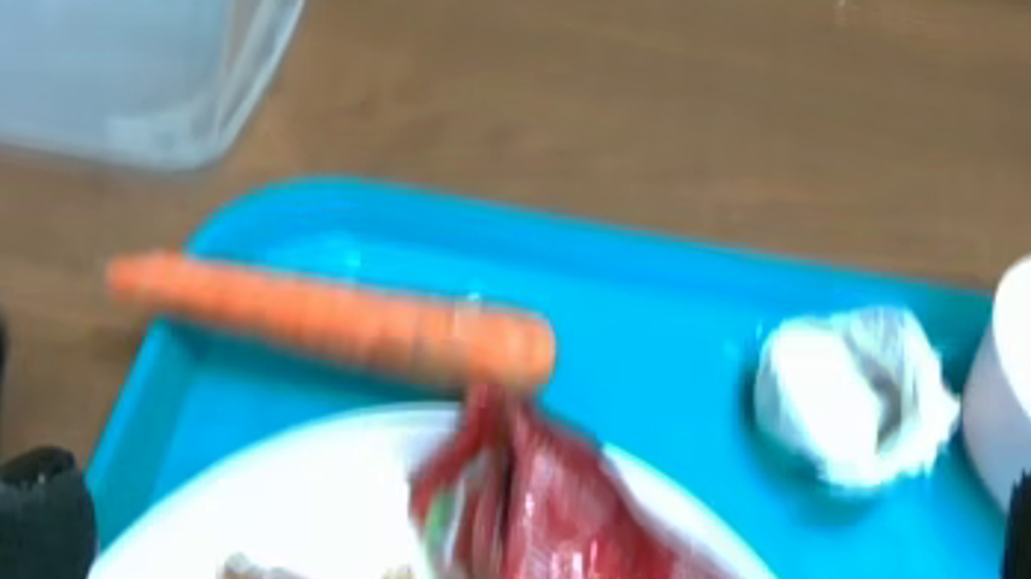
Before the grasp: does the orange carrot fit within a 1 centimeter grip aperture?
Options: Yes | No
No
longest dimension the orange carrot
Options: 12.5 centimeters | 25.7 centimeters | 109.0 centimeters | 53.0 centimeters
12.5 centimeters
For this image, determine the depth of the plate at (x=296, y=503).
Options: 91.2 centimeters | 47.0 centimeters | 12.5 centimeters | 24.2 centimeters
24.2 centimeters
